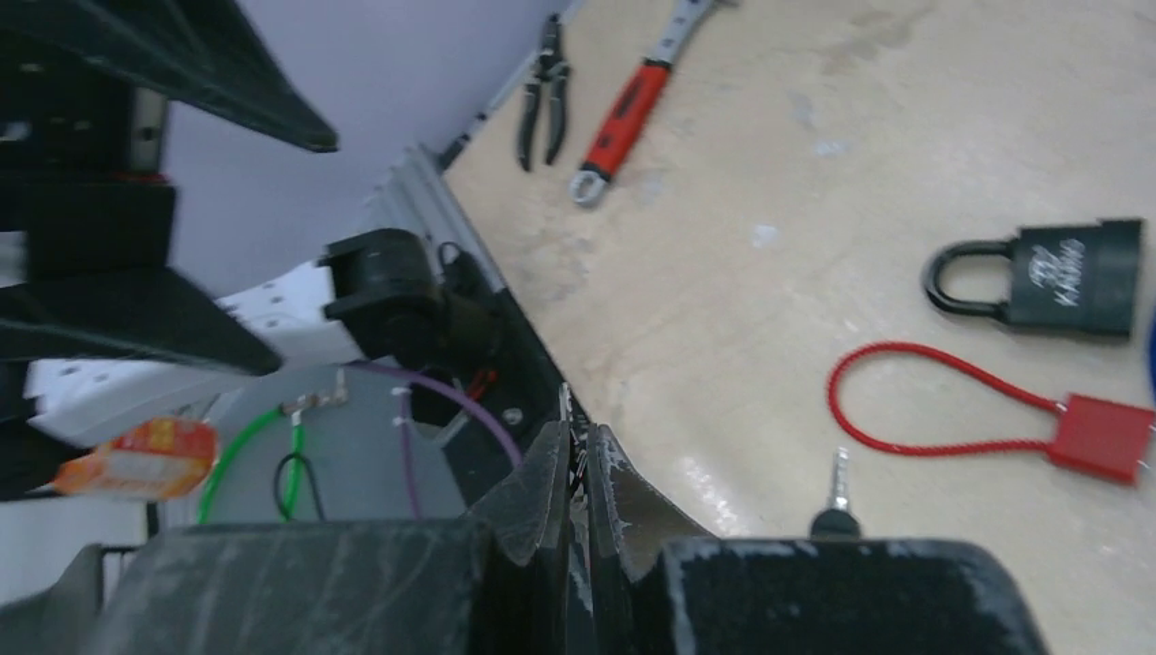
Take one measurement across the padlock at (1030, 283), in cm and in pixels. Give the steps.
Actual span: about 5.0 cm
Edges: (1026, 329), (1035, 228)
Span in pixels = sqrt((1035 - 1026)^2 + (329 - 228)^2) = 101 px
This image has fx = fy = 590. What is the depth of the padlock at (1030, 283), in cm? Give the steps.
Depth = focal length * actual span / span in pixels = 590 * 5.0 / 101 = 29.2 cm
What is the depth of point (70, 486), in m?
0.641
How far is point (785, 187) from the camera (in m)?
0.400
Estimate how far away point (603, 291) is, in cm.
46.8
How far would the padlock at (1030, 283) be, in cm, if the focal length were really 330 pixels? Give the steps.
Depth = focal length * actual span / span in pixels = 330 * 5.0 / 101 = 16.3 cm
